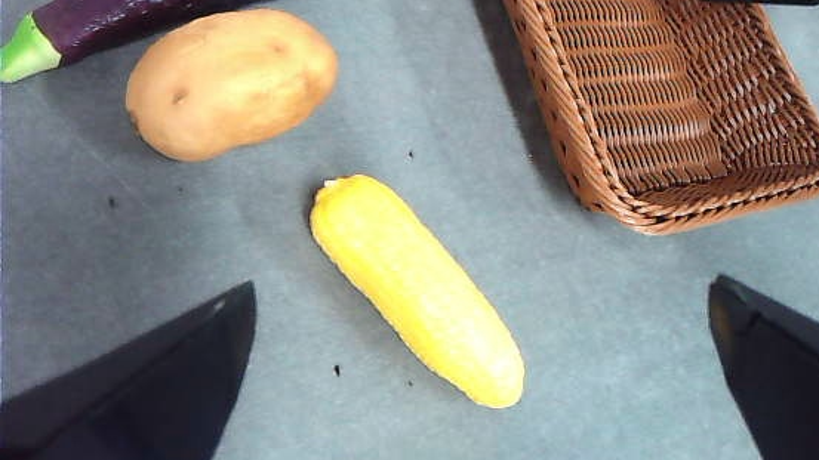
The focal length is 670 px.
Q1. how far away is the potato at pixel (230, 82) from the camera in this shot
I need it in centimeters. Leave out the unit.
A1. 29.1

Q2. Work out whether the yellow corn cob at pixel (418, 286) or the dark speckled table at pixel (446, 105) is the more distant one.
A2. dark speckled table

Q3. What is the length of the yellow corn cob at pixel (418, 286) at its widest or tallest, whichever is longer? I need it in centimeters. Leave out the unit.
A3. 13.8

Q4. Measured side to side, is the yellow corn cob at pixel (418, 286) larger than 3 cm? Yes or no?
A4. Yes

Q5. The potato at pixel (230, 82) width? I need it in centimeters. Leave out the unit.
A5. 6.0

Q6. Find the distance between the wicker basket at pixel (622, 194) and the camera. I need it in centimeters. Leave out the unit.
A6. 34.5

